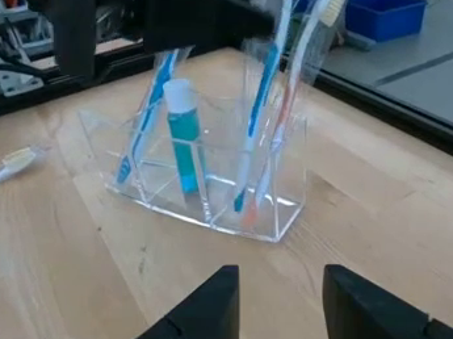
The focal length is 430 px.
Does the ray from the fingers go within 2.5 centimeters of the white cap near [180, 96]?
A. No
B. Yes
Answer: A. No
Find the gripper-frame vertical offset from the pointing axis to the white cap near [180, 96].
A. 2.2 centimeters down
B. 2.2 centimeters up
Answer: B. 2.2 centimeters up
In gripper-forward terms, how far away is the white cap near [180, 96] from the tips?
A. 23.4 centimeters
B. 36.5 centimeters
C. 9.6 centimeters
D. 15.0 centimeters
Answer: A. 23.4 centimeters
